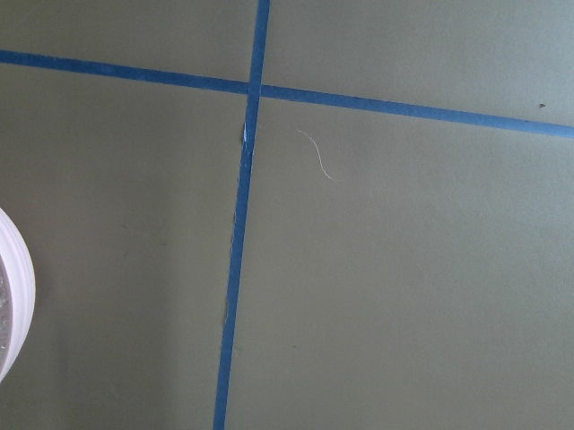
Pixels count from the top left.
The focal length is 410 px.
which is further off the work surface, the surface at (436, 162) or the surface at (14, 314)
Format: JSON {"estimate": "surface at (14, 314)"}
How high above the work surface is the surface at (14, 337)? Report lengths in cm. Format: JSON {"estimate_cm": 9}
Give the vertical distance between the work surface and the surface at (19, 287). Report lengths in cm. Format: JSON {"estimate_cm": 8}
